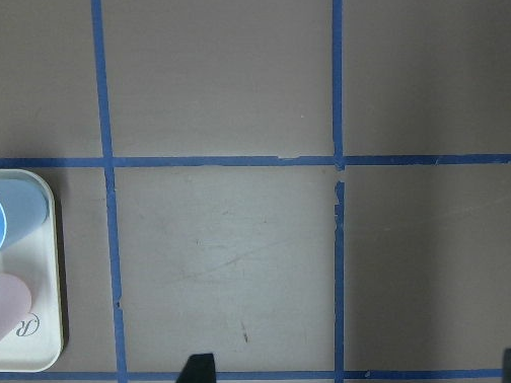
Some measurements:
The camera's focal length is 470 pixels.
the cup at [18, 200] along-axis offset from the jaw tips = 287 millimeters
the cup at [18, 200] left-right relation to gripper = Left
